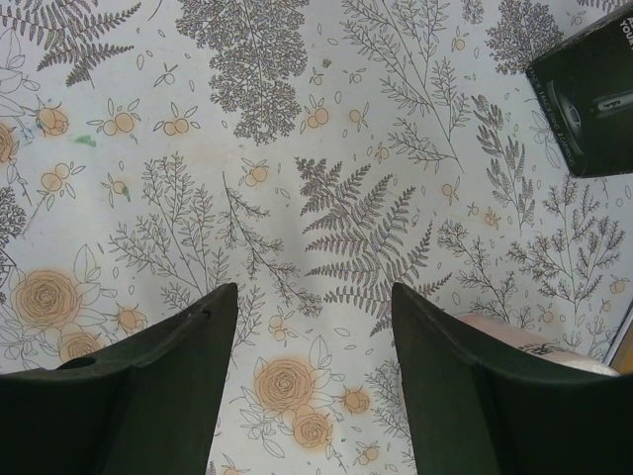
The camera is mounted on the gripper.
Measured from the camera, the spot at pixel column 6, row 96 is 24.2 cm away.
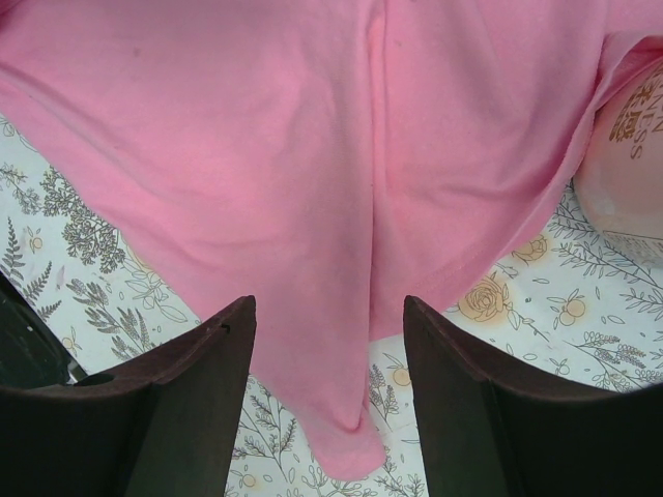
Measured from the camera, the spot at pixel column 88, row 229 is 27.1 cm away.
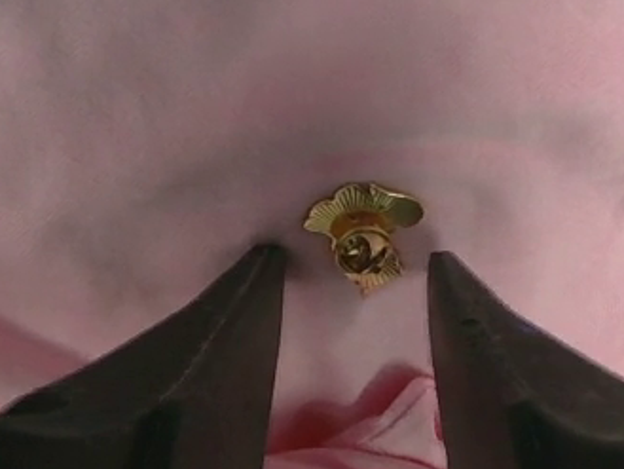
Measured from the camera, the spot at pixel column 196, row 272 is 14.8 cm away.
